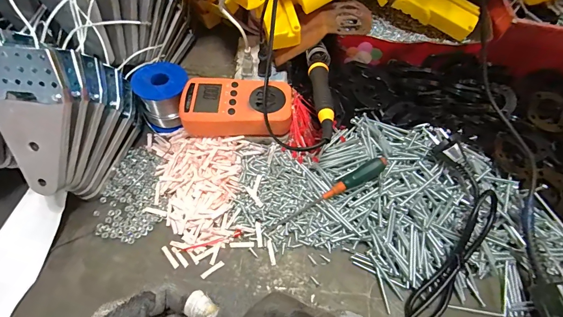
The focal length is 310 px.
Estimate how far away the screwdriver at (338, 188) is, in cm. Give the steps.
Opposite edges: (269, 232), (385, 159)
Actual size across the line of sight ~ 15.3 cm
Size in pixels = sqrt((385 - 269)**2 + (232 - 159)**2) = 137 px
Depth = focal length * actual size / size in pixels = 310 * 15.3 / 137 = 34.6 cm
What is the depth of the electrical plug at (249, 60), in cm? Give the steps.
Opposite edges: (249, 46), (247, 77)
Actual size across the line of sight ~ 4.1 cm
Size in pixels = sqrt((249 - 247)**2 + (77 - 46)**2) = 31 px
Depth = focal length * actual size / size in pixels = 310 * 4.1 / 31 = 41.0 cm
